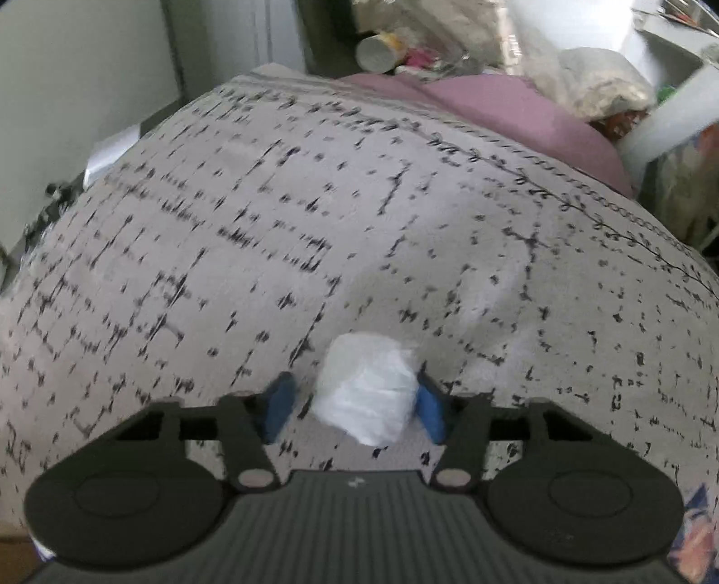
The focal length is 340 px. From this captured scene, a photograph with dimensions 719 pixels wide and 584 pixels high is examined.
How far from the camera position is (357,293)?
176mm

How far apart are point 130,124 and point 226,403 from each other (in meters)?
1.326

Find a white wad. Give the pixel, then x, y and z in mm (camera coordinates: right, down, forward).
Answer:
[366,393], at (3, 40, 128)

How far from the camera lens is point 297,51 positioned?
2.499 feet

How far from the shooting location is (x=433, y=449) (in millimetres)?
139

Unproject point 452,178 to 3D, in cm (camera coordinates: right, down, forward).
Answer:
(6.4, -7.9, 21.8)

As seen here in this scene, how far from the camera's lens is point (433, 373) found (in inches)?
6.17

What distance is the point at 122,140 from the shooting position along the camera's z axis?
0.787 meters

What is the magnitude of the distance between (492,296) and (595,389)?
8.4cm

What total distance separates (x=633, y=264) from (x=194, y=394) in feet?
0.997

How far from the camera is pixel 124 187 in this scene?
0.687 feet

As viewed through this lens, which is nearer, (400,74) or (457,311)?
(457,311)

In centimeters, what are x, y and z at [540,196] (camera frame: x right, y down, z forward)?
(13.6, -7.2, 22.0)

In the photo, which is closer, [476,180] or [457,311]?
[457,311]

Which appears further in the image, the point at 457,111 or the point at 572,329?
the point at 457,111

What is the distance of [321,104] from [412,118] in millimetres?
80

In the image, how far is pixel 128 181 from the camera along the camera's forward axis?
0.213 metres

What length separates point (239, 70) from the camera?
2.895 feet
